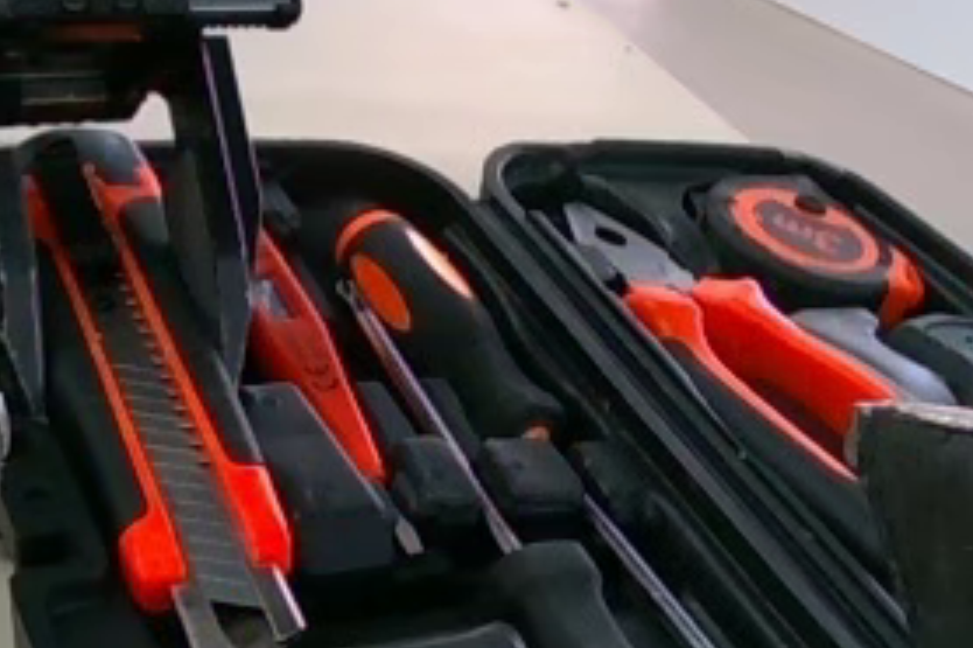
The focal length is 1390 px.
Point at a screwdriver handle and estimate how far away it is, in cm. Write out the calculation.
Pixel: (407, 281)
Edge pixels: (409, 357), (476, 306)
Size in pixels = sqrt((476 - 409)^2 + (357 - 306)^2) = 84 px
Real size: about 1.9 cm
Distance = focal length * real size / size in pixels = 1390 * 1.9 / 84 = 31.4 cm
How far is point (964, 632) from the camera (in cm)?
8.6
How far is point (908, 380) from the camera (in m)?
0.326
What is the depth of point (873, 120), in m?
0.559
